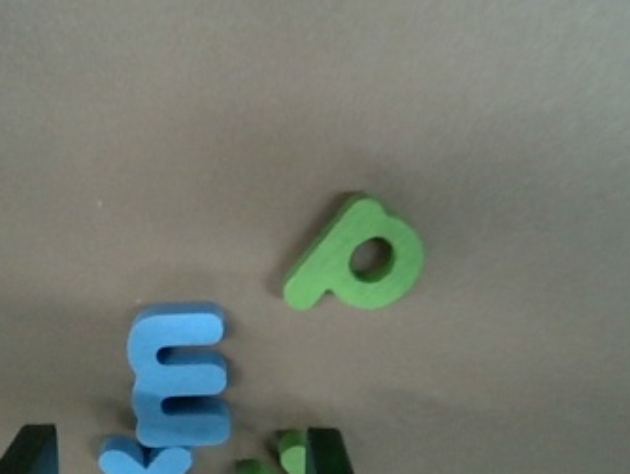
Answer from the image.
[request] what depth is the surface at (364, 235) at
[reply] Approximately 17.4 cm
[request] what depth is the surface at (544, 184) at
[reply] Approximately 18.3 cm
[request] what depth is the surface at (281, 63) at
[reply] Approximately 16.8 cm
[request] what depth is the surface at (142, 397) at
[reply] Approximately 17.8 cm
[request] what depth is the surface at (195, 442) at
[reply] Approximately 18.5 cm
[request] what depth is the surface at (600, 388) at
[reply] Approximately 20.0 cm
